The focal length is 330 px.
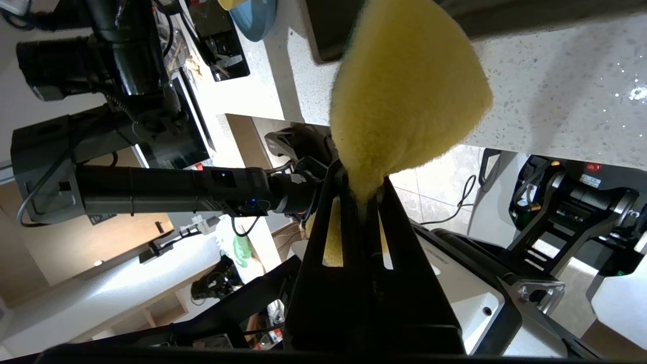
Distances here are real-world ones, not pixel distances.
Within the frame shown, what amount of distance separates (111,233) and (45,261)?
1.747 feet

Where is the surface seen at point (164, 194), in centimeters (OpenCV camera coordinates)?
(-25.2, 2.4, 51.4)

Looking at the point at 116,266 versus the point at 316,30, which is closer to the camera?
the point at 316,30

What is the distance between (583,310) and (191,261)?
10.626 ft

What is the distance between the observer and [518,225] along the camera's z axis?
1033mm

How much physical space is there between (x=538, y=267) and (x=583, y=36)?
2.550 feet

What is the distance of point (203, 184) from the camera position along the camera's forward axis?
55.3 cm

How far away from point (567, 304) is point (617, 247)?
26.1 centimetres

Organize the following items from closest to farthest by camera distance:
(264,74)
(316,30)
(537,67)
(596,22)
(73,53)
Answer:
(596,22), (537,67), (73,53), (316,30), (264,74)

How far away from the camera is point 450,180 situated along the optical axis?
1.522 metres

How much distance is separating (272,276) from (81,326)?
11.408 ft

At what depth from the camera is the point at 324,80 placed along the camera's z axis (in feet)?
1.664

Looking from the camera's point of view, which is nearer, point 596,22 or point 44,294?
point 596,22

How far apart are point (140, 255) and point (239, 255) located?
2.085m

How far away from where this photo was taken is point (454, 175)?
4.910 feet

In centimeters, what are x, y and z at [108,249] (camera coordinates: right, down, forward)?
(-202.6, 66.8, 306.2)

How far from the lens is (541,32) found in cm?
23.7

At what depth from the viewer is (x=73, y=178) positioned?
43.2 cm

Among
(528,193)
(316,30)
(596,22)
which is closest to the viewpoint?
(596,22)

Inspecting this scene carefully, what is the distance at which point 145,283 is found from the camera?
3135 mm

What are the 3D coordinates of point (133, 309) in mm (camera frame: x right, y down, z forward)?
(-1818, 1239, 3091)

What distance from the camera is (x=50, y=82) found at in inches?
13.43

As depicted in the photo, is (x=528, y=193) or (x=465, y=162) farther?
(x=465, y=162)
